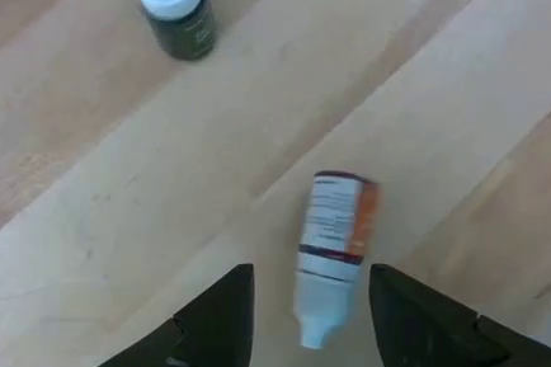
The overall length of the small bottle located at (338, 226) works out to 5 cm.
